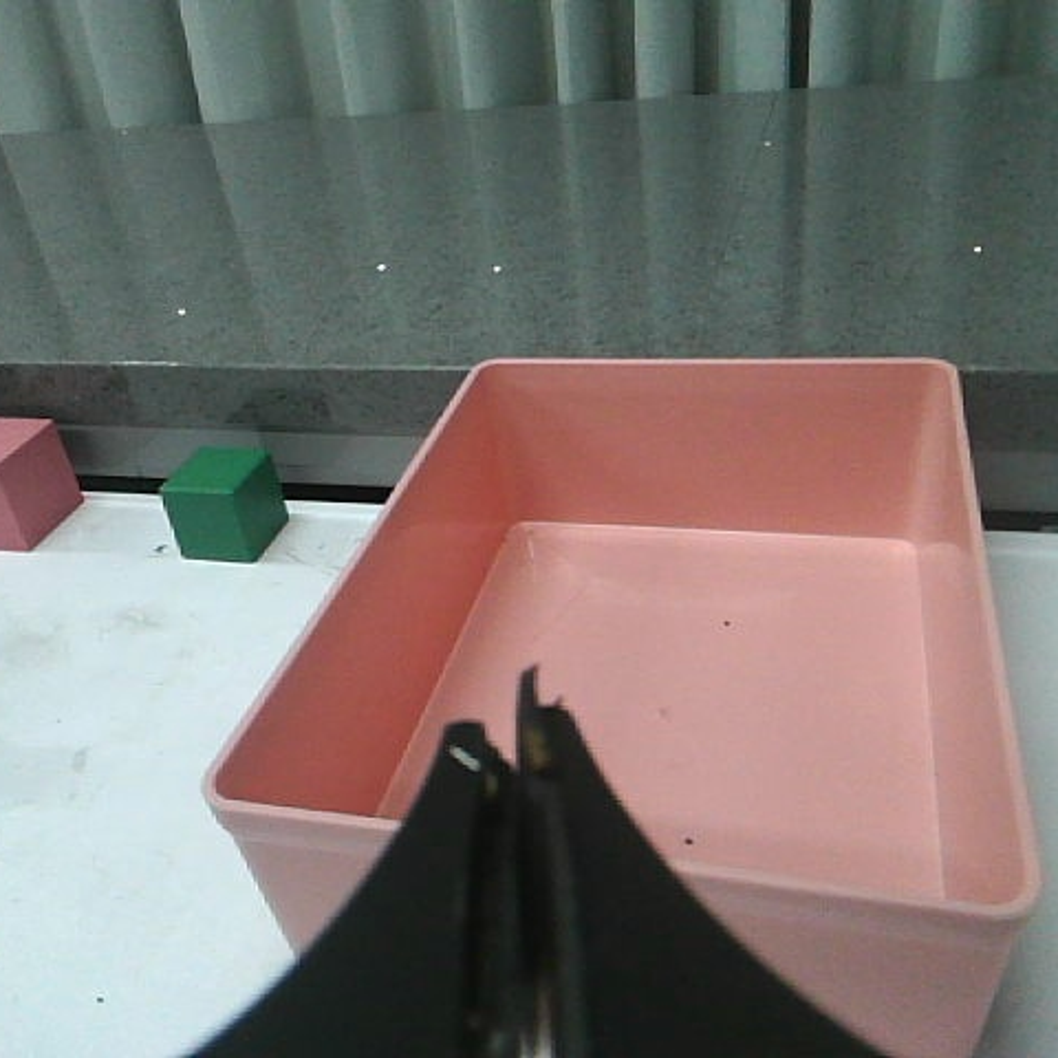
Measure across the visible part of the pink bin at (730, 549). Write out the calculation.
Actual span ≈ 23.9 cm
Opposite edges: (328, 600), (1011, 725)
Span in the image = sqrt((1011 - 328)^2 + (725 - 600)^2) = 694 px
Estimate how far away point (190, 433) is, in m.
0.678
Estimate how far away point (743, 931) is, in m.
0.303
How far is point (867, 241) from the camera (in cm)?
68.4
